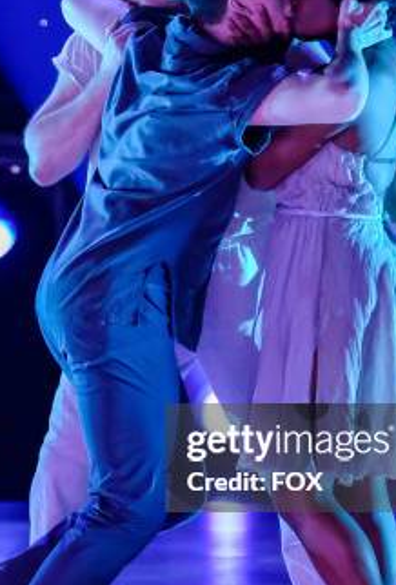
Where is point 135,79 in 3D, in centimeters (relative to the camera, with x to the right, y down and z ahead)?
(-9, -30, 602)

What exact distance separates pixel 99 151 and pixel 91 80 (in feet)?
0.82

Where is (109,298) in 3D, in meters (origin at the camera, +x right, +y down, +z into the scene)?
(-0.12, 0.01, 5.90)

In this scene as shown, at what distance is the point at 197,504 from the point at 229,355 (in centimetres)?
22

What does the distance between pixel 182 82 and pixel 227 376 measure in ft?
1.92

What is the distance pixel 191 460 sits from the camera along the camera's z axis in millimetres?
7613

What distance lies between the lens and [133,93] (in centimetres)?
603

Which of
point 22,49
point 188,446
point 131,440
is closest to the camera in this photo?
point 131,440

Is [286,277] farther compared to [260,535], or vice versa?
[260,535]

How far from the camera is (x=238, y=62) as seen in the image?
593cm

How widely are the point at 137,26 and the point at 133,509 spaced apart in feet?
2.51

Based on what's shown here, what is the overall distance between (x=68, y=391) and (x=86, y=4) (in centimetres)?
58

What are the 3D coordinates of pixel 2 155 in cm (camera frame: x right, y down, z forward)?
(-62, -44, 1363)

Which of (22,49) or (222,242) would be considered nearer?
(222,242)

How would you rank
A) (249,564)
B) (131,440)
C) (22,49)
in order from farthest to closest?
(22,49), (249,564), (131,440)

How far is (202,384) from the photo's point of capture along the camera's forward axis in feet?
44.6

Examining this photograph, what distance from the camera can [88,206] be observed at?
6029 mm

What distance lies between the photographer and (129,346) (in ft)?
19.4

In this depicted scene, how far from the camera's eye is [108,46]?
20.5 feet

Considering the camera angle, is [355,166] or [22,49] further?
[22,49]

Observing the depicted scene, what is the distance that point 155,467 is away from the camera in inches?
233

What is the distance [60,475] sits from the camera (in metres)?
6.41

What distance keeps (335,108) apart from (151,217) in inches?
11.7
